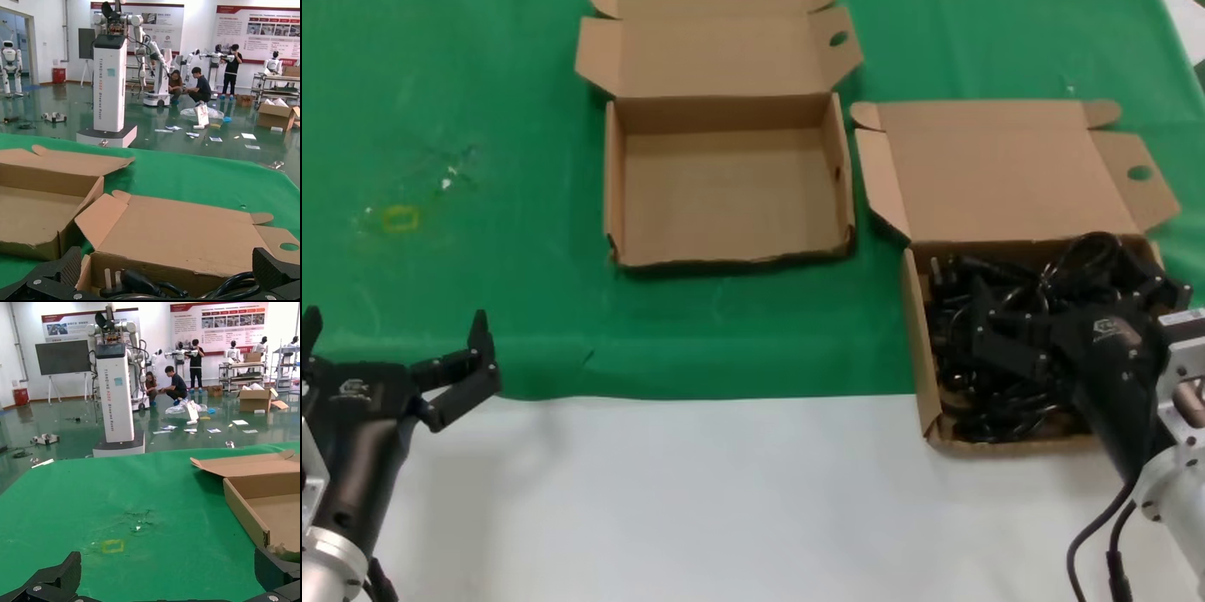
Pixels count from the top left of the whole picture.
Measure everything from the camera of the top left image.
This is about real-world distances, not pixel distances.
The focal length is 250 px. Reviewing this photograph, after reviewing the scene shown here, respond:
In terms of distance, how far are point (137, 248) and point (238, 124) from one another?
4540 mm

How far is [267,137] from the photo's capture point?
12.688ft

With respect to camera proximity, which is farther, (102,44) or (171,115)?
(171,115)

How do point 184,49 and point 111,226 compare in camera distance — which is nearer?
point 111,226

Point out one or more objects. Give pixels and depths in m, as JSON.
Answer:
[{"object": "plug", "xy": [128, 282], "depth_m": 0.261}]

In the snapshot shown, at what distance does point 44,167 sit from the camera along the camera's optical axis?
20.49 inches

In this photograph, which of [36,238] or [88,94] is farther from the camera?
[88,94]

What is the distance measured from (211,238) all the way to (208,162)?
0.370m

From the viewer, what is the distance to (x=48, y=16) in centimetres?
634.0

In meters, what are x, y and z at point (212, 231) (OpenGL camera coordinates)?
(0.099, -0.129, -0.385)

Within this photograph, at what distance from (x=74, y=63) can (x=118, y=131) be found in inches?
196.80

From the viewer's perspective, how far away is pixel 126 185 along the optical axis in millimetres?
560

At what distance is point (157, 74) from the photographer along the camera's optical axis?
510.6 centimetres

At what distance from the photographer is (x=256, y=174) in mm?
660

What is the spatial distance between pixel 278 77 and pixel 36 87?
6.128 m

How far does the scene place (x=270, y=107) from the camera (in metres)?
4.374

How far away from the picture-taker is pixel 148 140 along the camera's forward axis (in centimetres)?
334.5

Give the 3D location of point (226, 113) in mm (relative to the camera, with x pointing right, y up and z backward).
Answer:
(1650, 789, -5292)
